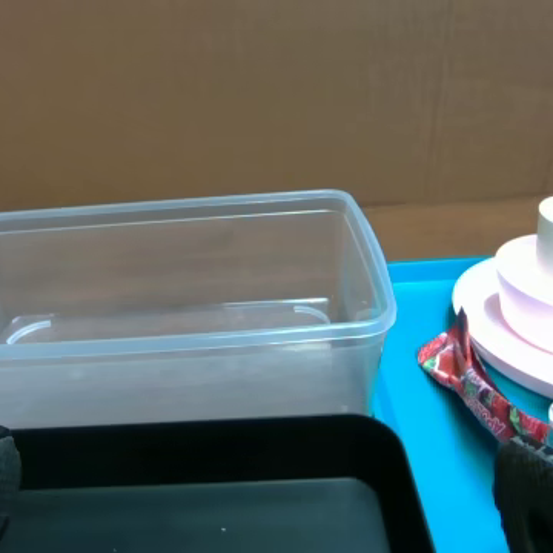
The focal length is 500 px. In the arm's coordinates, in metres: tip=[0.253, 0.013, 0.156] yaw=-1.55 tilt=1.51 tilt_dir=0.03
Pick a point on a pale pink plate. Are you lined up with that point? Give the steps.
Pale pink plate: at (515, 355)
Going straight down, the gripper lands: below the image
Error right in the image: about 0.157 m
Error up in the image: about 0.189 m
Image right, in the arm's axes = (cos(yaw), sin(yaw)) = (cos(-1.55), sin(-1.55)) = (0.021, -1.000)
Image up, in the arm's axes = (-sin(yaw), cos(yaw)) = (1.000, 0.021)
Move = error right * image right + error up * image up = 0.157 * (0.021, -1.000) + 0.189 * (1.000, 0.021) = (0.192, -0.153) m
New position = tip + move = (0.253, 0.013) + (0.192, -0.153) = (0.445, -0.140) m
Length of the move = sqrt(0.192^2 + (-0.153)^2) = 0.246 m
Lined up (within 0.02 m)? 0.246 >= 0.02, so no
